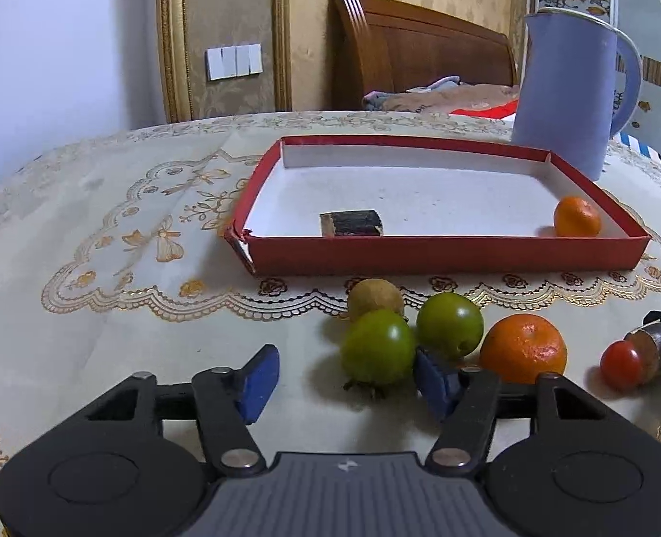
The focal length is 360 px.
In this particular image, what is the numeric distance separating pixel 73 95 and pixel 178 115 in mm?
302

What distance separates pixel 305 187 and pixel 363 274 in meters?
0.141

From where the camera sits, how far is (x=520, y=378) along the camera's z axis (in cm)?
13.6

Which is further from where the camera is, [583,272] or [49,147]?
[49,147]

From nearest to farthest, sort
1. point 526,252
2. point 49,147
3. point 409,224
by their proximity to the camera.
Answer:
1. point 526,252
2. point 409,224
3. point 49,147

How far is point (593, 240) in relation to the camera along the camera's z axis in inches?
8.02

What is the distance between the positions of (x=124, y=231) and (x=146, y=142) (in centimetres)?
31.6

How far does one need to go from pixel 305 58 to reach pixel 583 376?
1207mm

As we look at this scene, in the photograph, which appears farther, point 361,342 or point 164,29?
point 164,29

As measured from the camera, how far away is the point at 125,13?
63.8 centimetres

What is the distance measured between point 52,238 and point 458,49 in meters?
1.925

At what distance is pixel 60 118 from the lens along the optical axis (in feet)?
2.130

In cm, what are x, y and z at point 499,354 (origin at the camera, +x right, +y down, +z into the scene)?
(7.4, 3.8, 14.4)

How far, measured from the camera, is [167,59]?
2.346 ft

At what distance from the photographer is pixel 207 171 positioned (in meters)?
0.365

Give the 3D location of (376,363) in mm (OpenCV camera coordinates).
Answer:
(19, 39, 144)

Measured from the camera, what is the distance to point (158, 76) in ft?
2.434

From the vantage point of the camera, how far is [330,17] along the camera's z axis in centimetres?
104.8

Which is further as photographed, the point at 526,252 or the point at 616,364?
the point at 526,252

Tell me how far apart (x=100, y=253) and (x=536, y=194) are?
41.5 cm

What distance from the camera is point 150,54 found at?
727 mm

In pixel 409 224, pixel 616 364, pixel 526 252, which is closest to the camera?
pixel 616 364

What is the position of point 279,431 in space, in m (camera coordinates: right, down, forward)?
(-0.022, 0.070, 0.142)
